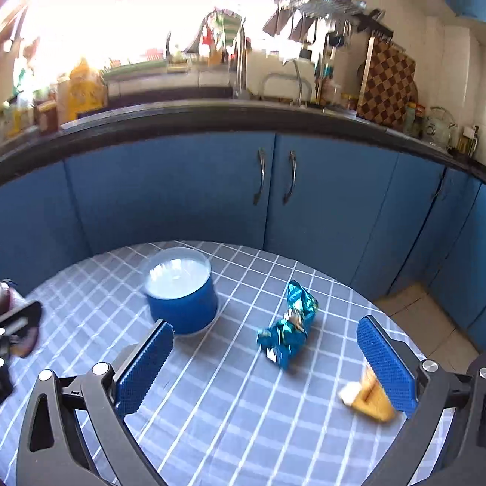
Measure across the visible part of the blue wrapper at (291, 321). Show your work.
Actual size ~ 7.8 cm
Opposite edges: (268, 359), (310, 292)
Size in the image = sqrt((310 - 268)**2 + (359 - 292)**2) = 79 px
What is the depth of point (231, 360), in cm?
19.7
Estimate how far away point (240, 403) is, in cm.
16.6
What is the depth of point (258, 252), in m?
0.32
